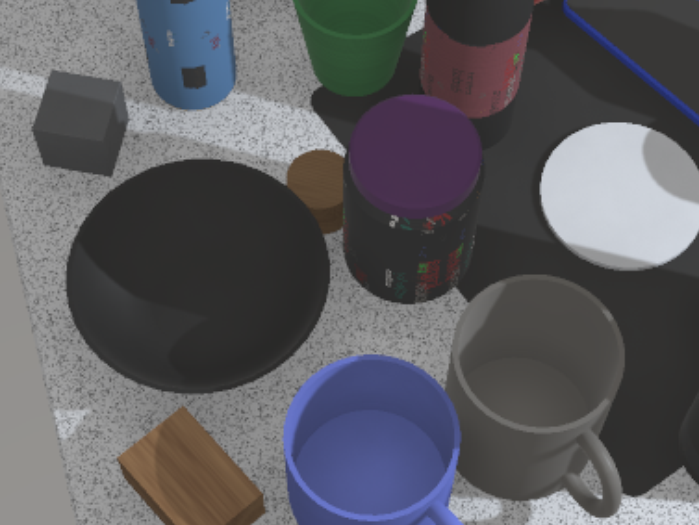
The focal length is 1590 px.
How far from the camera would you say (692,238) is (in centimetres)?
95.0

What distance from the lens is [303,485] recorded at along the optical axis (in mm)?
804

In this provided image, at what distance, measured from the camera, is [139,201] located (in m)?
0.929

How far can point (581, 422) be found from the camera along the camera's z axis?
78.7 cm

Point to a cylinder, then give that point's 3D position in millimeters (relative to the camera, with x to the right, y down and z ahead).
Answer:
(319, 186), at (-17, -44, 932)

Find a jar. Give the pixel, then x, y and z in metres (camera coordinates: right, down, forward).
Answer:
[410,197], at (0.032, -0.034, 0.831)

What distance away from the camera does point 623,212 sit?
957 millimetres
